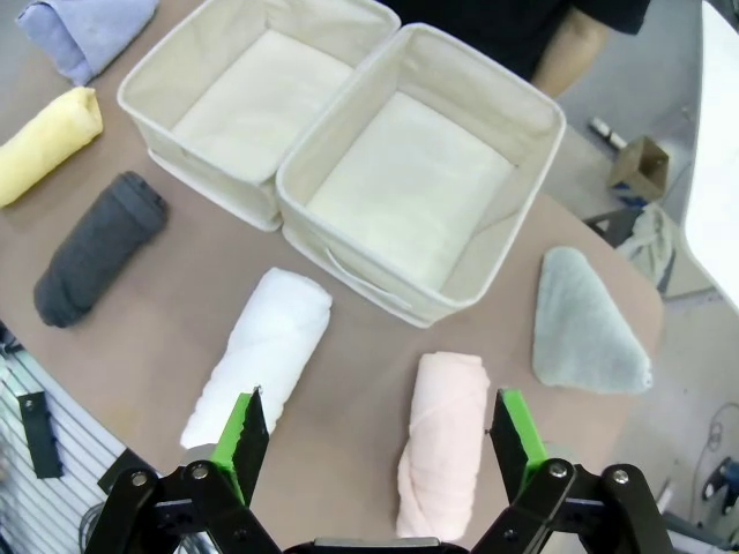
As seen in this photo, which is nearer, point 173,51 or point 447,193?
point 173,51

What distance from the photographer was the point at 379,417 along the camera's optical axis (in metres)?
0.477

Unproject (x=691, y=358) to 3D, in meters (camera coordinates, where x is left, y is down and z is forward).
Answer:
(-1.558, 0.344, 1.595)

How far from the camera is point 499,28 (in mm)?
510

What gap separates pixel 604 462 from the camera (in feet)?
1.662

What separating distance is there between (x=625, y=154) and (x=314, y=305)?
1.815 metres

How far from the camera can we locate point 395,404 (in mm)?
482

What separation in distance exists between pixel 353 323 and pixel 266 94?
1.095ft

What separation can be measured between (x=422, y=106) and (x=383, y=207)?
0.165 metres

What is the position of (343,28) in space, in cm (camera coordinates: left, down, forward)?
(3.4, -34.0, 47.9)

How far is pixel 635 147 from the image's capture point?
152.0cm

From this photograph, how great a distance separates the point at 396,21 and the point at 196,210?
33.3 cm

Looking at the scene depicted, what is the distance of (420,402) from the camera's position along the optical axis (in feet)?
1.433

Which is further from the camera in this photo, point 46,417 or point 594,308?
point 46,417

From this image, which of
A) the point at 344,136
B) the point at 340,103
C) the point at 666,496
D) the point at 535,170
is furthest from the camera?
the point at 666,496

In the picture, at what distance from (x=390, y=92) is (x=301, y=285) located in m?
0.295

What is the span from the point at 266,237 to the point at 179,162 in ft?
0.460

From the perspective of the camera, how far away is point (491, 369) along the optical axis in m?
0.505

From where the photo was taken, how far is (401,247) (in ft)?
1.683

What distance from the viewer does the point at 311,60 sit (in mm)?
541

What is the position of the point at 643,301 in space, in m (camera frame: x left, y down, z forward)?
(-0.426, 0.022, 0.557)

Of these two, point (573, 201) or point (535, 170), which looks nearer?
point (535, 170)

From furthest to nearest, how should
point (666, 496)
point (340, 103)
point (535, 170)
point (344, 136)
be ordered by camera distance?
point (666, 496)
point (344, 136)
point (535, 170)
point (340, 103)
